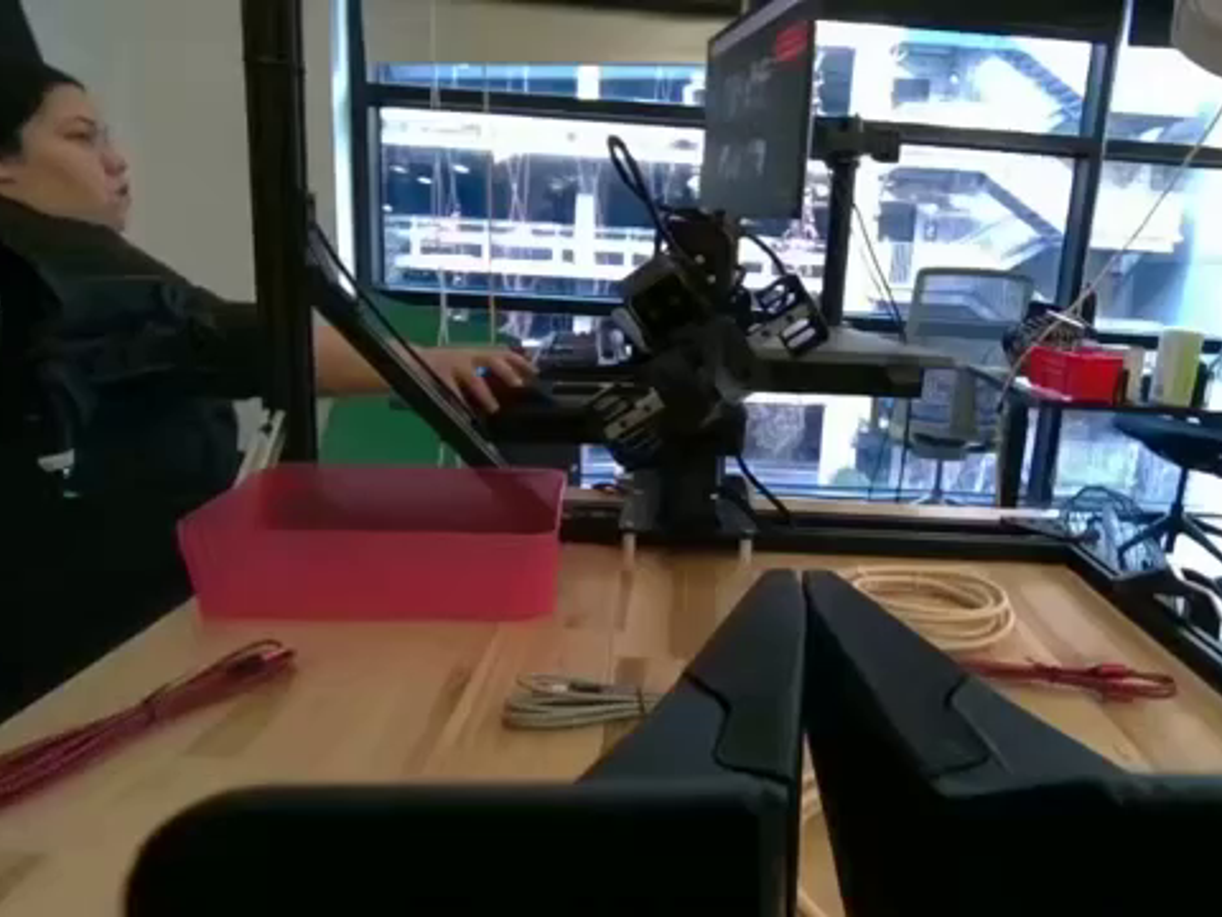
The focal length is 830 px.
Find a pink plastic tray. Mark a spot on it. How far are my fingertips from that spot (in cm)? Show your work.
Where the fingertips would meet: at (812, 599), depth ≈ 10.9 cm
Pink plastic tray: at (327, 543), depth ≈ 56.2 cm
Forward = object depth − fingertip depth = 56.2 − 10.9 = 45.3 cm
Right of the fingertips ≈ -28.7 cm
Down from the fingertips ≈ 4.0 cm
Straight-line distance = √(forward² + right² + down²) = √(45.3² + (-28.7)² + 4.0²) = 53.8 cm
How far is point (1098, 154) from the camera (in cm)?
351.7
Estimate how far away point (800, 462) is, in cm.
339.2
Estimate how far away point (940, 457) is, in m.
3.092
